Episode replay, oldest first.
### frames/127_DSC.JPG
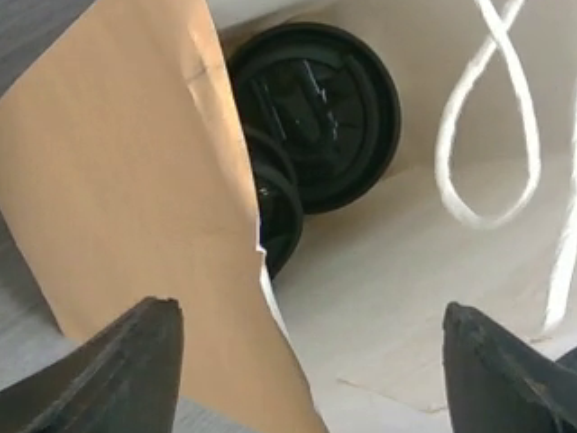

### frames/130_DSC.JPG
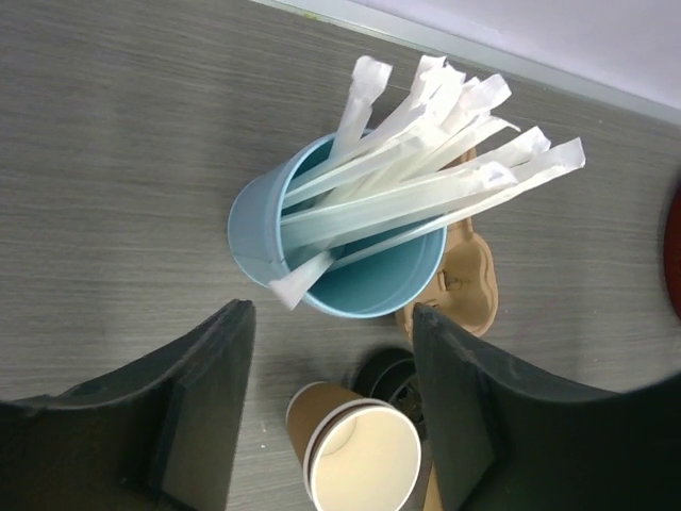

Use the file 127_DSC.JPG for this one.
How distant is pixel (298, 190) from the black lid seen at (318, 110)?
Roughly 3.6 cm.
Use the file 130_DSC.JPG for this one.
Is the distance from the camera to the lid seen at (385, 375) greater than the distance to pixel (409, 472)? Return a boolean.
True
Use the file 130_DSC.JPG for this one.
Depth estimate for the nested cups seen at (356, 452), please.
Roughly 29.1 cm from the viewpoint.
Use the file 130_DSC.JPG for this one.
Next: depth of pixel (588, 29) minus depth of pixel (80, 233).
Close to 13.1 cm.
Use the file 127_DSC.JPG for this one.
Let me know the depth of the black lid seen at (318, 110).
Close to 31.2 cm.
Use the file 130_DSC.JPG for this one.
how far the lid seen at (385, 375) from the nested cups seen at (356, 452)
Looks like 9.9 cm.
